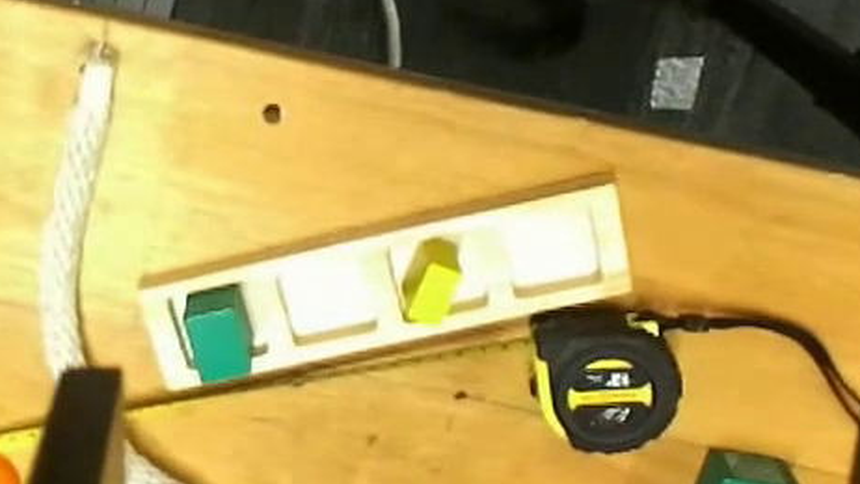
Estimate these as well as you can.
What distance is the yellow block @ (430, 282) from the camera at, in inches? 23.4 in
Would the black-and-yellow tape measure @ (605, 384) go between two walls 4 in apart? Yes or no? yes
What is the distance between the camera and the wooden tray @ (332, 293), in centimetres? 61.5 cm
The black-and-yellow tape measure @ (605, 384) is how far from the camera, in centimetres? 59.2 cm
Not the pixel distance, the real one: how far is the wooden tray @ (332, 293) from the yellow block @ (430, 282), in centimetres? 4.6 cm
